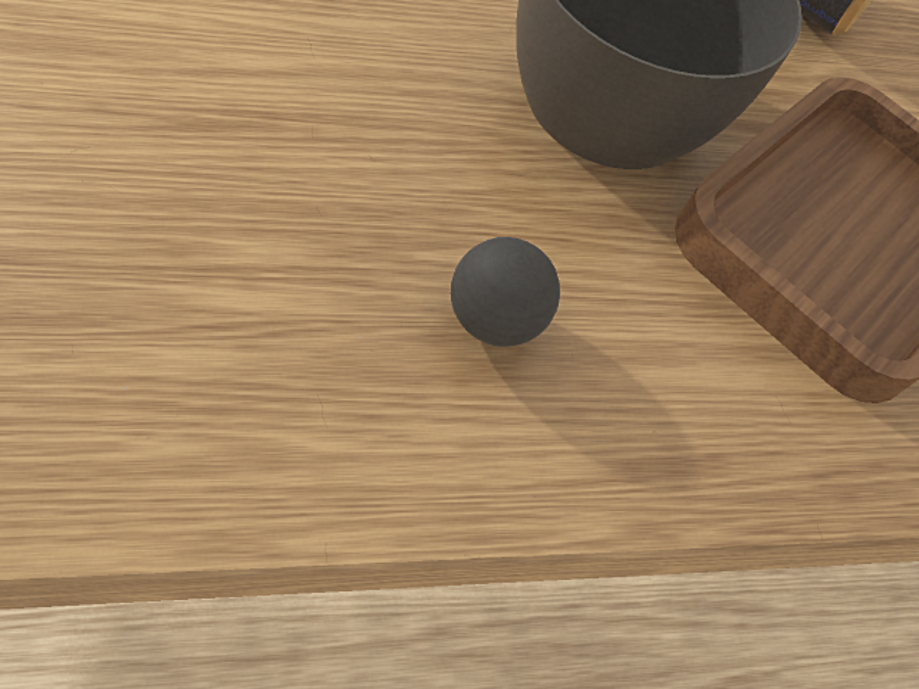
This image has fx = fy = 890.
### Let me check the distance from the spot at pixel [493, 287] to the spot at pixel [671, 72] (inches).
4.5

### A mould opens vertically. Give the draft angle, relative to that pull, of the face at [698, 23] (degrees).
16

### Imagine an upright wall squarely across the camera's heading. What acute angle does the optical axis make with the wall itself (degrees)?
32

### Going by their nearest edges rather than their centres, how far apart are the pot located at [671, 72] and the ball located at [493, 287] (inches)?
2.9

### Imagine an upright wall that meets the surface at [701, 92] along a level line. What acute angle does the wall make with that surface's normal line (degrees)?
89

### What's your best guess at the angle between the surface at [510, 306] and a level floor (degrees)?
49

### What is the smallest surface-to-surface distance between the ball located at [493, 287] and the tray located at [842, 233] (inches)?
3.1

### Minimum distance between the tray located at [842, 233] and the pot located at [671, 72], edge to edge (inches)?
0.5

